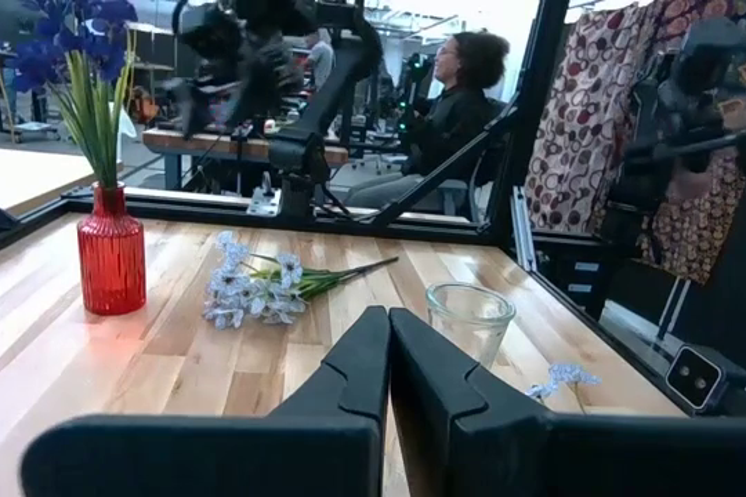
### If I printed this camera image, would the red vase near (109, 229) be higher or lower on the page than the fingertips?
Higher.

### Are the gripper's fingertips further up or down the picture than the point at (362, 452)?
Up.

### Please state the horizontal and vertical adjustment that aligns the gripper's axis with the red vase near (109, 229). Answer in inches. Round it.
Left by 10 inches / down by 3 inches.

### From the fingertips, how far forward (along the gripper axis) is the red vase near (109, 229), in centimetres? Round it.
31 centimetres.

